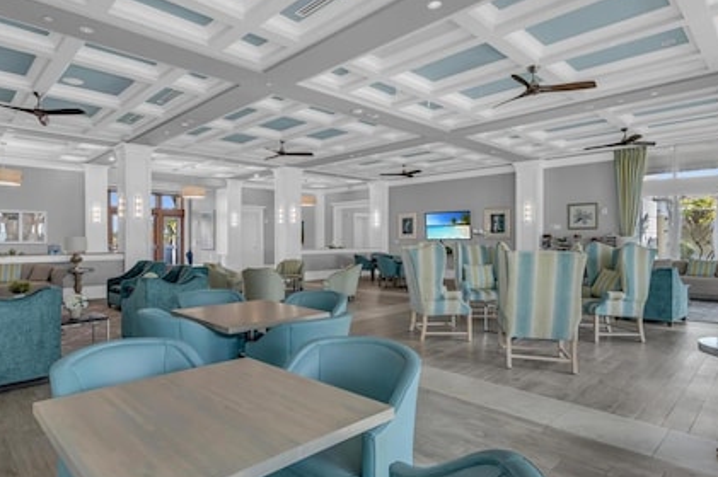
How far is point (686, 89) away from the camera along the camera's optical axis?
6440 mm

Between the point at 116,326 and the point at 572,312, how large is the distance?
222 inches

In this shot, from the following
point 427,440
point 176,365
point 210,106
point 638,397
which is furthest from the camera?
point 210,106

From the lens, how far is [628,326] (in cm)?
702

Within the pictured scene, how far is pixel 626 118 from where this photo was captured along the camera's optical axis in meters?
8.30

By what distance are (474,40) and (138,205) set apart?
6.56 m

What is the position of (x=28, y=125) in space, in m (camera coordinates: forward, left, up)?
(6.94, 5.33, 1.83)

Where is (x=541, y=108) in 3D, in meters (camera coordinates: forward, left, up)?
(7.29, -2.66, 1.95)

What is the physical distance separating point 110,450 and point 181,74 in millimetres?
5135

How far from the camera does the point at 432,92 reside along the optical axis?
6.52 m

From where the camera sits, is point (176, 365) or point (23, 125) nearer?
point (176, 365)

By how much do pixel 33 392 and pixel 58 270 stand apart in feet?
16.4

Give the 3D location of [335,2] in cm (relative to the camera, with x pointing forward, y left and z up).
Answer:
(408, 23, 208)

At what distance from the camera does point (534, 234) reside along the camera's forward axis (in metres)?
11.7

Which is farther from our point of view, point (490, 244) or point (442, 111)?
point (490, 244)

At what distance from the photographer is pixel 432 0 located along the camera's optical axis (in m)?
3.86

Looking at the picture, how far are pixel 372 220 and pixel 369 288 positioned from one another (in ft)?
12.8

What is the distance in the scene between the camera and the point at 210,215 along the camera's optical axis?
14.5 meters

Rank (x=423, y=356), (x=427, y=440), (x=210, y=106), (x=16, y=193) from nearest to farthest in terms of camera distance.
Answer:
(x=427, y=440) → (x=423, y=356) → (x=210, y=106) → (x=16, y=193)

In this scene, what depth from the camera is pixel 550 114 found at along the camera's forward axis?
24.8 feet

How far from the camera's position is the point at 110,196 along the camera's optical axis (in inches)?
479

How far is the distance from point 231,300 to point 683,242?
1056cm

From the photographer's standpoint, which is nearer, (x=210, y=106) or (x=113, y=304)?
(x=210, y=106)
